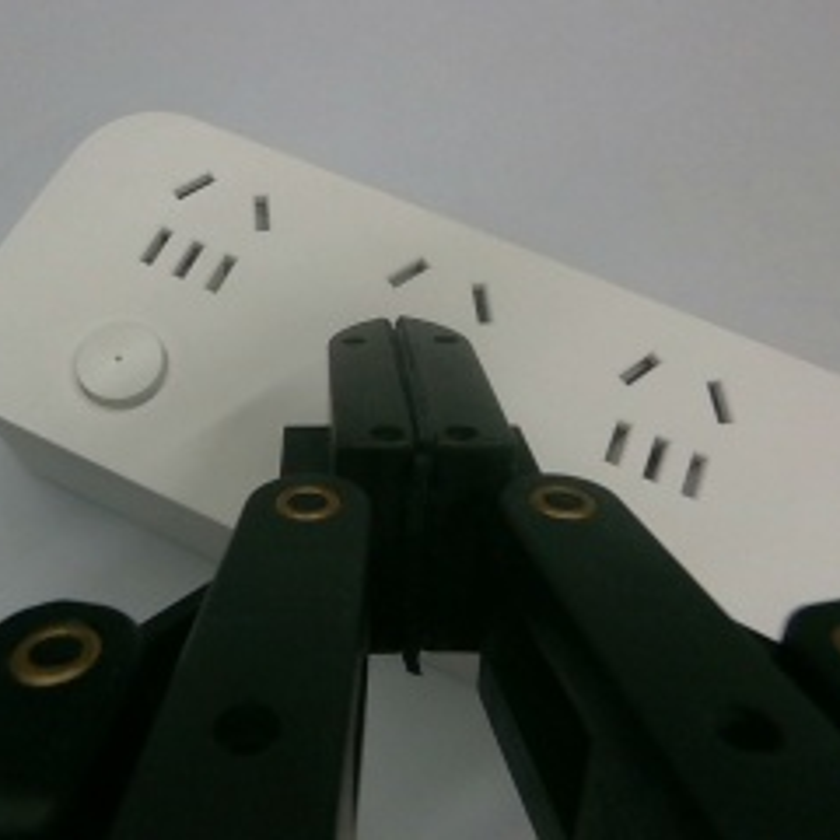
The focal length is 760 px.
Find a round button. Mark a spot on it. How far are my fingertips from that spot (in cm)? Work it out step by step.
Where the fingertips would meet: pixel (373, 387), depth ≈ 10.8 cm
Round button: pixel (120, 365), depth ≈ 12.3 cm
Ahead = object depth − fingertip depth = 12.3 − 10.8 = 1.5 cm
Right of the fingertips ≈ -4.0 cm
Down from the fingertips ≈ -0.4 cm
Total distance = √(ahead² + right² + down²) = √(1.5² + (-4.0)² + (-0.4)²) = 4.3 cm
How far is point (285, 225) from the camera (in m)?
0.137
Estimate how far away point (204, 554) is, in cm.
14.0
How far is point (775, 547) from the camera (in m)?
0.117
